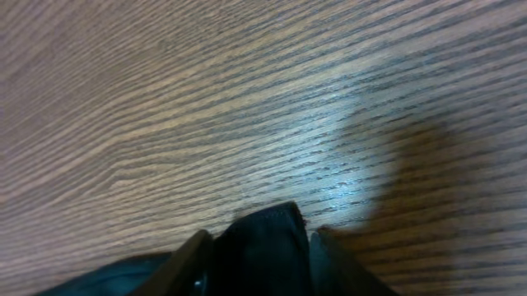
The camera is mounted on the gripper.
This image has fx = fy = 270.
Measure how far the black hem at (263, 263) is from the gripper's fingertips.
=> 0.7 in away.
